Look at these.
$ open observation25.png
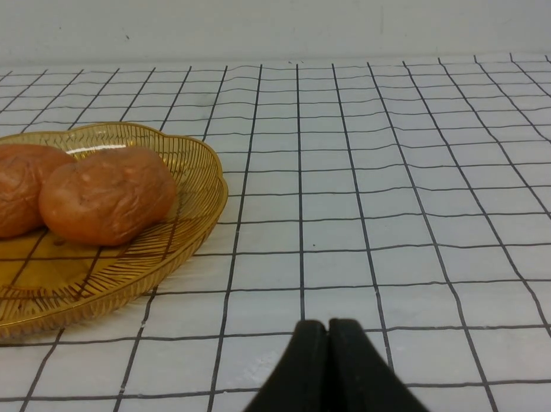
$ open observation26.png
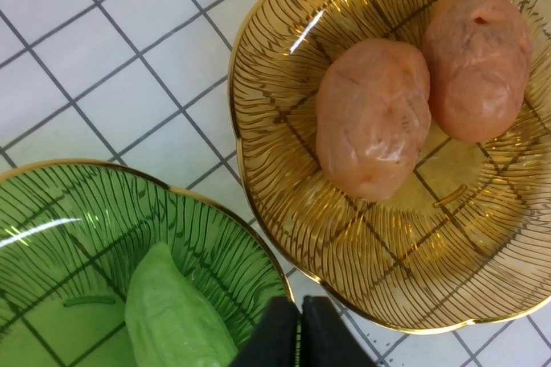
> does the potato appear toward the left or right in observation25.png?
left
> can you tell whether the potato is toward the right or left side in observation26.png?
right
